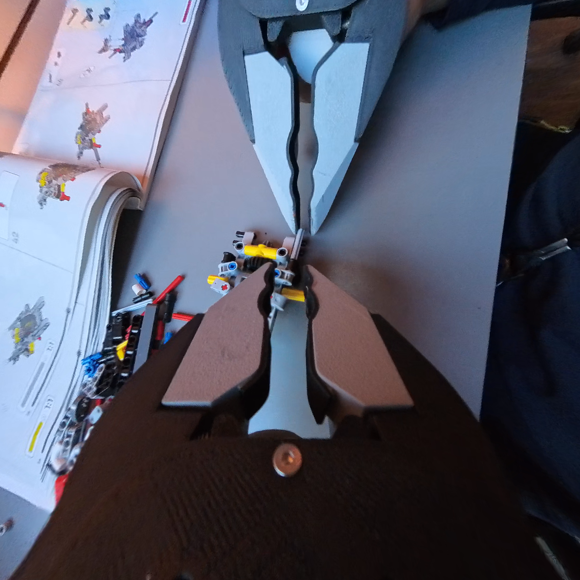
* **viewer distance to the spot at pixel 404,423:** 6.0 centimeters
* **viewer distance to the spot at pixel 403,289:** 16.7 centimeters
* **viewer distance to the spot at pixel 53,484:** 18.7 centimeters
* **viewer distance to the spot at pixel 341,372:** 7.2 centimeters
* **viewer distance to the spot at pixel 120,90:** 25.7 centimeters
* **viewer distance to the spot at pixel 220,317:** 9.3 centimeters
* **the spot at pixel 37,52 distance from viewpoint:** 31.2 centimeters
